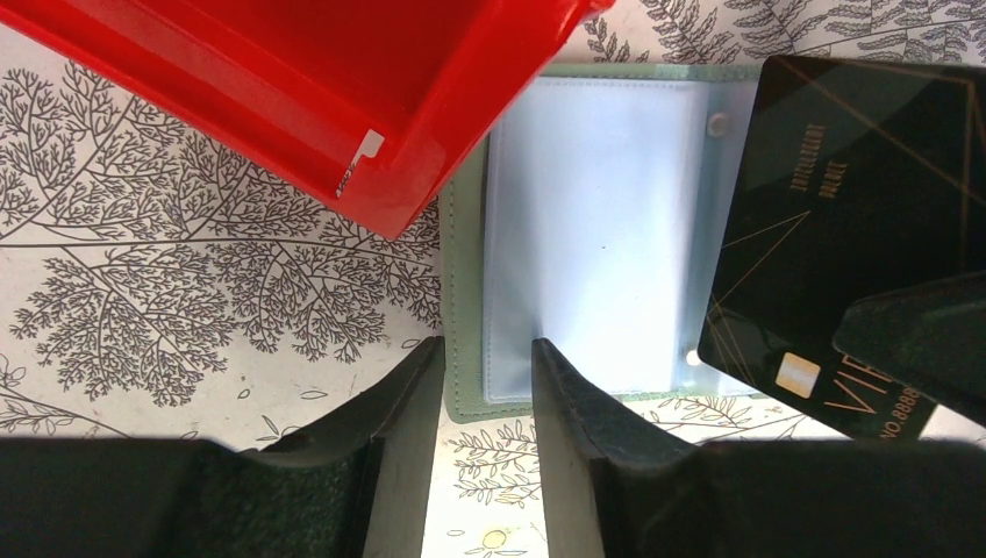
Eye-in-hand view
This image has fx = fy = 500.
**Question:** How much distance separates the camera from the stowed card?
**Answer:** It's 11.3 cm away.

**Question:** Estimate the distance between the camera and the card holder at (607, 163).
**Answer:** Somewhere near 13.7 cm.

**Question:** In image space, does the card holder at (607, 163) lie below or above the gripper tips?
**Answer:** In the photo, the card holder at (607, 163) is above the gripper tips.

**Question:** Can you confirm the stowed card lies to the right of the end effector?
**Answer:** Yes.

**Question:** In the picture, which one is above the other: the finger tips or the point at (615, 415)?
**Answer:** In the picture, the finger tips are above the point at (615, 415).

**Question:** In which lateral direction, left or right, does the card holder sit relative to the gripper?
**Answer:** The card holder? right.

